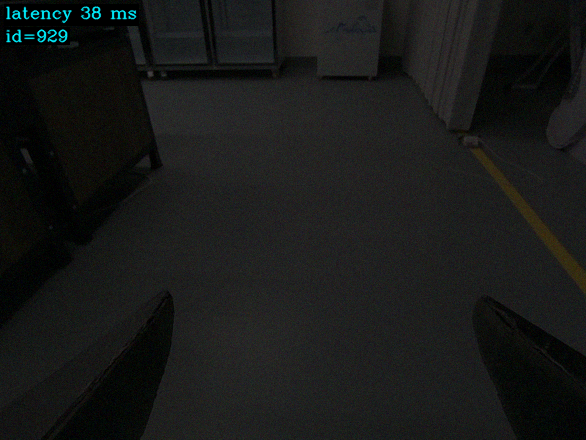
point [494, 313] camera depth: 9.0 cm.
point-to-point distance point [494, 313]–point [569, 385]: 2.3 cm.
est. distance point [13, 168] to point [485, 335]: 122.7 cm.
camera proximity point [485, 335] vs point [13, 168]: Point [485, 335].
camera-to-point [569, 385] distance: 6.9 cm.
